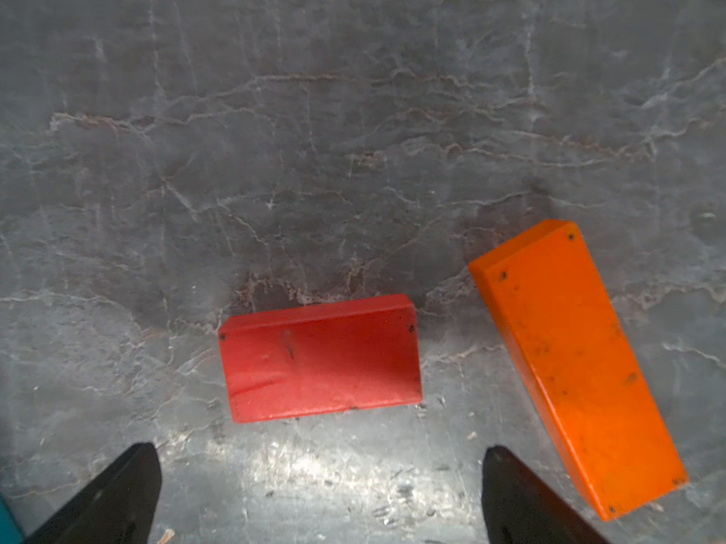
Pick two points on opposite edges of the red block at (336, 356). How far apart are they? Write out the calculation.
Actual size ≈ 6.0 cm
Edge pixels: (223, 369), (418, 347)
Apparent size = √((418 − 223)² + (369 − 347)²) = 196 px
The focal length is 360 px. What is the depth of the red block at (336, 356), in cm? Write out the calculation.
Depth = focal length × actual size ÷ apparent size = 360 × 6.0 ÷ 196 = 11.0 cm
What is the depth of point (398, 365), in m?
0.110
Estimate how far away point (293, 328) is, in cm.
11.0
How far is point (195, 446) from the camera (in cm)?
13.1
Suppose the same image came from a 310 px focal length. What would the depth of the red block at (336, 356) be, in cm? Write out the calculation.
Depth = focal length × actual size ÷ apparent size = 310 × 6.0 ÷ 196 = 9.5 cm
